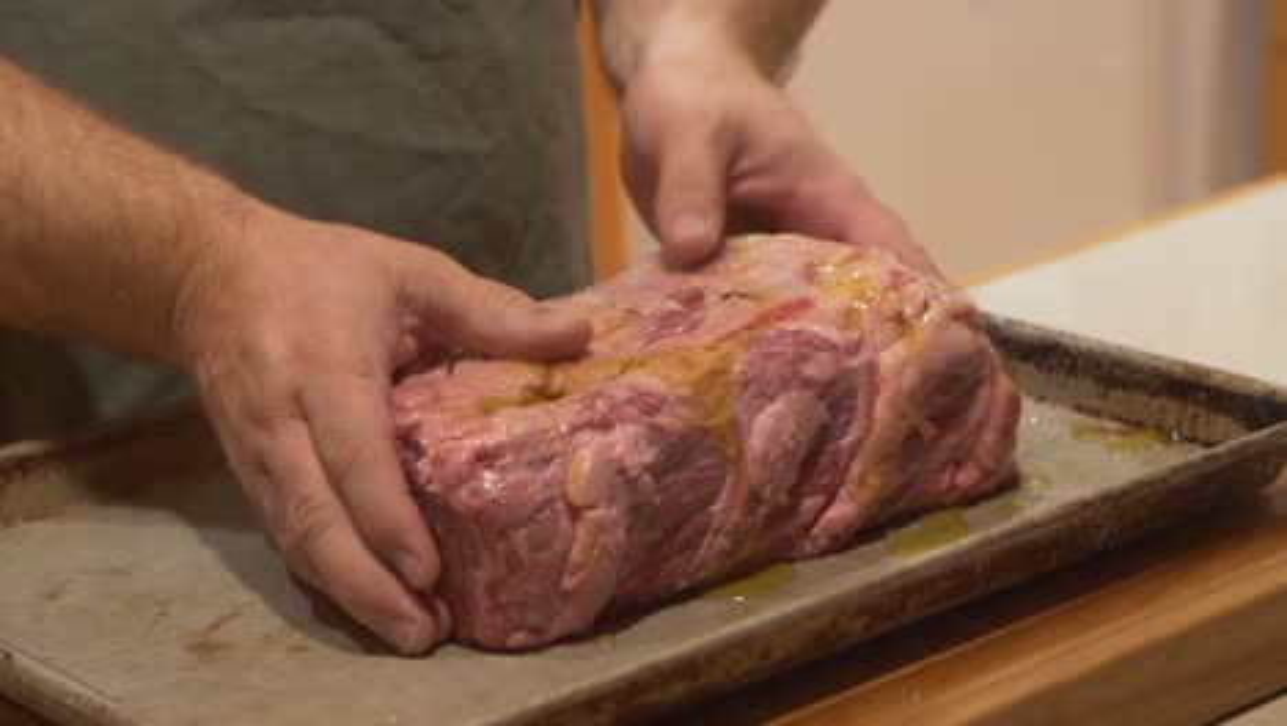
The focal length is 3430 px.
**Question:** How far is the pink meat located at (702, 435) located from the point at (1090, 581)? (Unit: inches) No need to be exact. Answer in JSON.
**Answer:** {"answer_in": 6}

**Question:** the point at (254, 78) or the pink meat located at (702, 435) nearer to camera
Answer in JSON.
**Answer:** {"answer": "pink meat located at (702, 435)"}

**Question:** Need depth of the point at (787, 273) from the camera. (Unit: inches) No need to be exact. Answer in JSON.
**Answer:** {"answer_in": 56}

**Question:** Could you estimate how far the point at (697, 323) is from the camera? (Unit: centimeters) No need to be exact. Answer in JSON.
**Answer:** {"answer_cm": 139}

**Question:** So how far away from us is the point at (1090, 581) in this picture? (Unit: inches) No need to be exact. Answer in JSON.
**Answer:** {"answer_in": 52}

